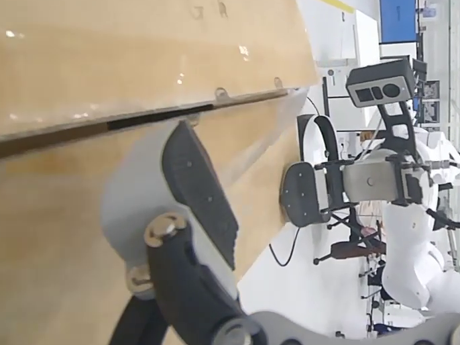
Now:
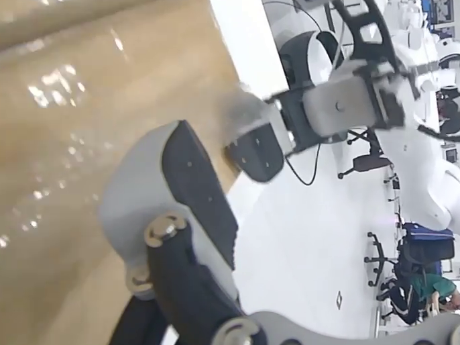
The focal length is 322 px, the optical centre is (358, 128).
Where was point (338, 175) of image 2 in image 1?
[314, 260]
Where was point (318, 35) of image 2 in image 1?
[316, 119]
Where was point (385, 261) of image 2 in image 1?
out of view
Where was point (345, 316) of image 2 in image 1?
out of view
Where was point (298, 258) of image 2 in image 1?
out of view
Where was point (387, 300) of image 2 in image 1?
out of view
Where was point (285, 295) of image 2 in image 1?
out of view
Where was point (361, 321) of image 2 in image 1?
out of view
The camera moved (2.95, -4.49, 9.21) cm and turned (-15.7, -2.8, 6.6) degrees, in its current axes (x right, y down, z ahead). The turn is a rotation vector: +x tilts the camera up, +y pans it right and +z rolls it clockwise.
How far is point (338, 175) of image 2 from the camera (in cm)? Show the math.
In image 1: (314, 260)
Lens distortion: small
Without the rotation = (314, 260) rotated by (15.7, 2.8, -6.6) degrees = (342, 168)
Parallax in y = 168 - 175 = -7 px, too small to triangulate
Depth by eye ≈ 313.1 cm
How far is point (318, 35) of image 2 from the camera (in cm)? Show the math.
In image 1: (316, 119)
Lens distortion: small
Without the rotation = (316, 119) rotated by (15.7, 2.8, -6.6) degrees = (324, 32)
Parallax in x = 324 - 318 = 6 px, too small to triangulate
Depth by eye ≈ 195.9 cm
